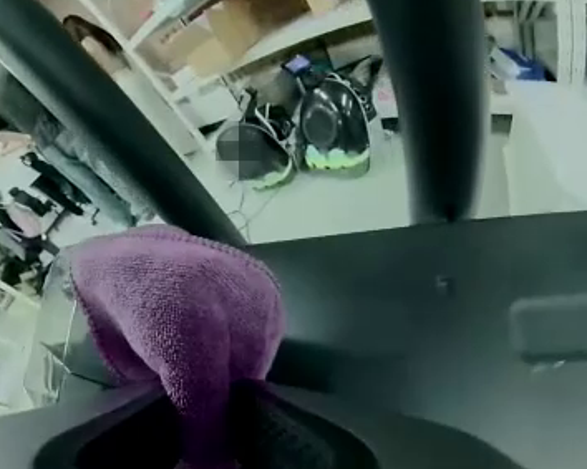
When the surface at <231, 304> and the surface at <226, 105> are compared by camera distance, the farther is the surface at <226, 105>.
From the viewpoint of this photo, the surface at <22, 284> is 1.61 m away.
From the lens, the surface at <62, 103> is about 0.11 m away.
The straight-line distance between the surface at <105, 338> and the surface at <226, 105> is 2.33 m.
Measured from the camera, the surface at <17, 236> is 1.50 m away.
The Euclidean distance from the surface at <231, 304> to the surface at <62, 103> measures 0.18 m.
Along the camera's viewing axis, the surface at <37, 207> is 2.93 m out.
